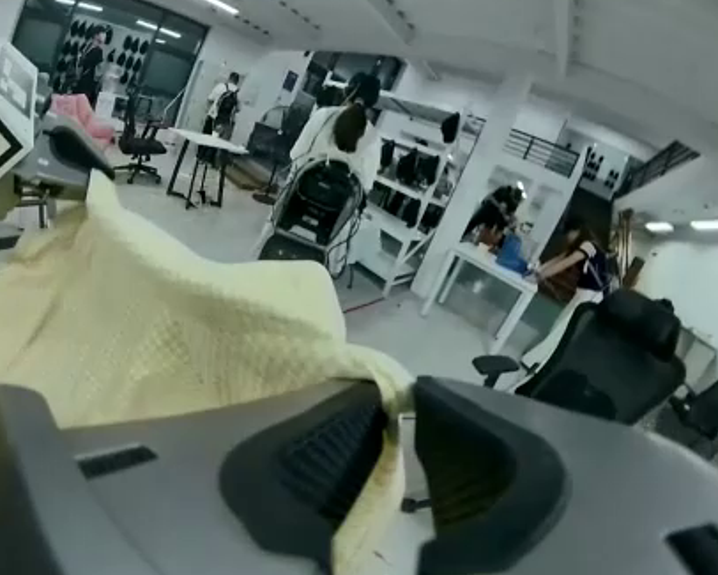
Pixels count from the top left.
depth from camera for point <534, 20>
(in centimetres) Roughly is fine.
123

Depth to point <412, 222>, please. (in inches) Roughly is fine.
92

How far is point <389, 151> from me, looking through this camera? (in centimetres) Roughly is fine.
233

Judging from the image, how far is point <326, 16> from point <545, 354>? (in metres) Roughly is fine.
5.01

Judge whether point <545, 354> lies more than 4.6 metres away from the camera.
no

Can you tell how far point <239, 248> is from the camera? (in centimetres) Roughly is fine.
245

